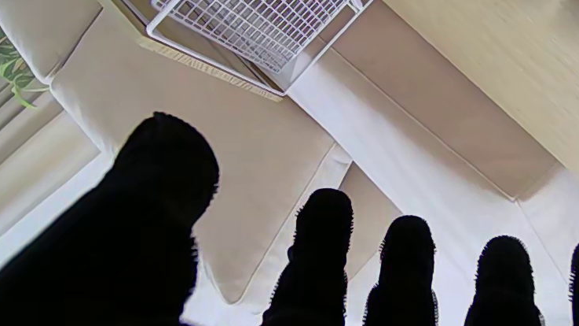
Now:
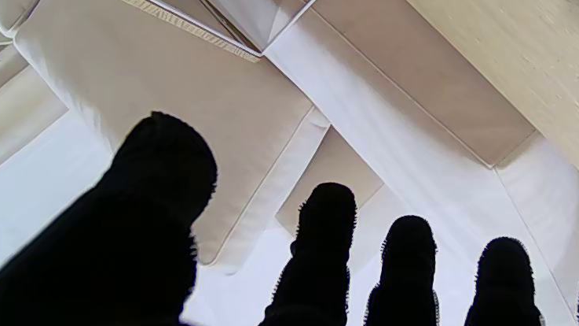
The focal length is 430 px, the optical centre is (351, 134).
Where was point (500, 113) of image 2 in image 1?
[521, 145]
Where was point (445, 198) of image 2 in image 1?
[468, 231]
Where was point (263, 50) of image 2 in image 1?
[286, 90]
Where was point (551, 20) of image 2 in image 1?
[568, 63]
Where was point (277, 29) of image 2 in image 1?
[299, 69]
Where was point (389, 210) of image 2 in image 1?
hidden
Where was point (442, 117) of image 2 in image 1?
[463, 150]
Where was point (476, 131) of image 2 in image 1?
[497, 164]
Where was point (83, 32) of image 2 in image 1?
[115, 78]
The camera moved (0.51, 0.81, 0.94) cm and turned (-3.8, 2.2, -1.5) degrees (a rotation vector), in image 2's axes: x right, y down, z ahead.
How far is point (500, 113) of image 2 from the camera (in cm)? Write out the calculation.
In image 1: (521, 145)
Lens distortion: small
Corrected for the turn = (521, 145) rotated by (3.8, -2.2, 1.5) degrees = (502, 121)
Shift in y = 121 − 113 = 8 px, too small to triangulate
Estimated depth ≈ 49.6 cm
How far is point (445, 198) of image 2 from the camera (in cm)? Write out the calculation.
In image 1: (468, 231)
Lens distortion: small
Corrected for the turn = (468, 231) rotated by (3.8, -2.2, 1.5) degrees = (447, 203)
Shift in y = 203 − 198 = 5 px, too small to triangulate
Estimated depth ≈ 51.8 cm
